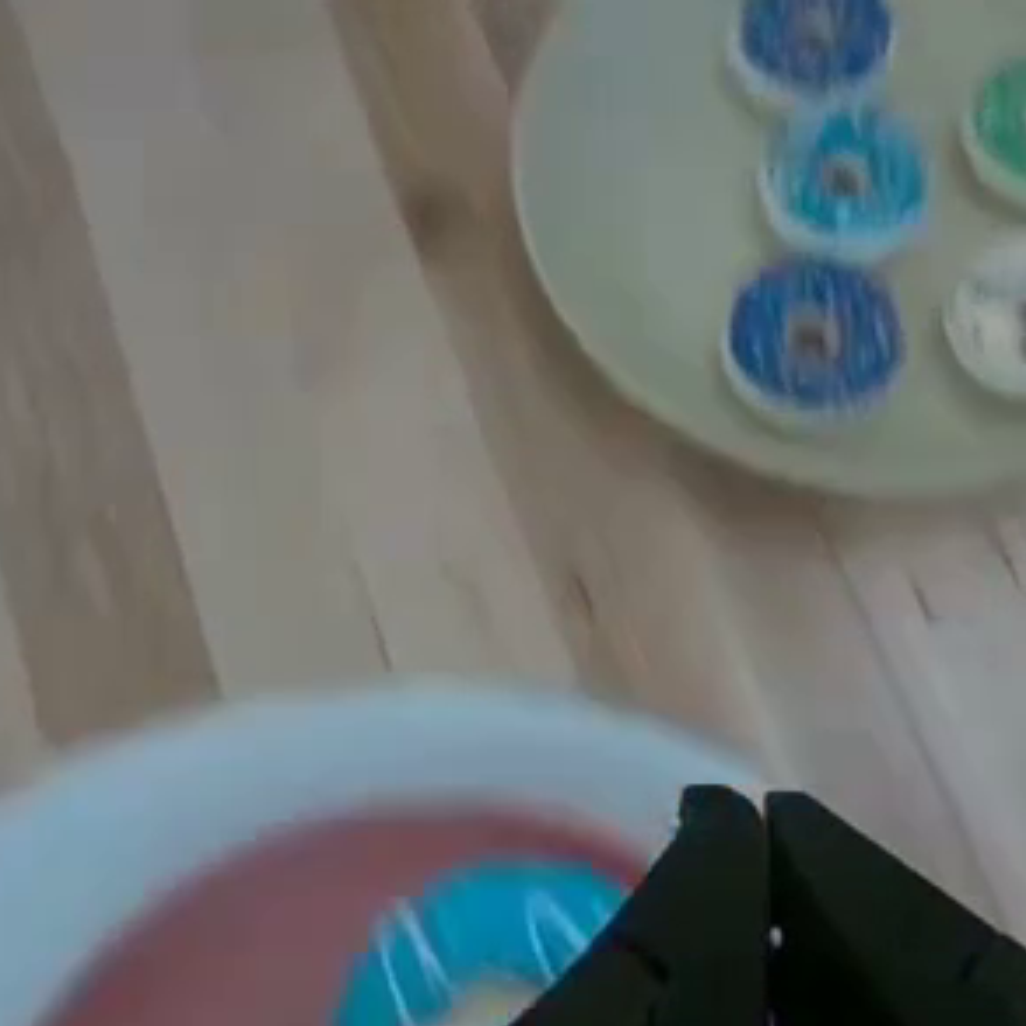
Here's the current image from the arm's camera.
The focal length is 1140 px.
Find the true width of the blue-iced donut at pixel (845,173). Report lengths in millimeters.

46 millimeters

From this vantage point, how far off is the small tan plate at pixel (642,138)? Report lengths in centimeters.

33.3 centimeters

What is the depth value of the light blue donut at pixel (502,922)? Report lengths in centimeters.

24.4 centimeters

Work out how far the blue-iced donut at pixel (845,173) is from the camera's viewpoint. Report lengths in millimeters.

317 millimeters

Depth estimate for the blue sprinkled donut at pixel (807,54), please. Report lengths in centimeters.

32.7 centimeters

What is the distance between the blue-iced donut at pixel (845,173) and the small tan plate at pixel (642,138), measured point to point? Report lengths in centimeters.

6.1 centimeters

